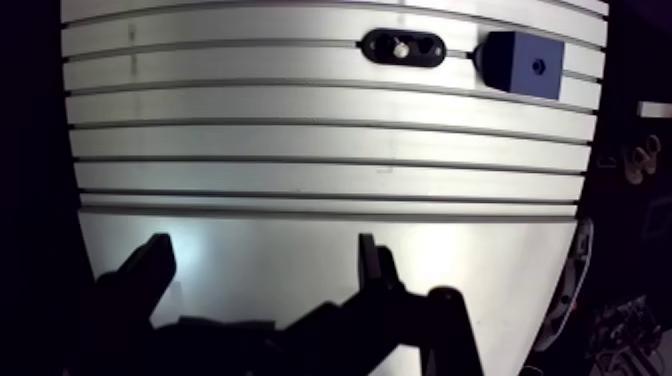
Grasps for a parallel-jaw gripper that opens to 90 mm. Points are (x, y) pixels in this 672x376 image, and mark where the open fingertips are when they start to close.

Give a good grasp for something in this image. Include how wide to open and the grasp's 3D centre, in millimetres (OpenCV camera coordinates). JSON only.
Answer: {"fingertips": [[515, 98], [521, 28]], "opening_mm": 90, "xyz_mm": [231, -167, 412]}

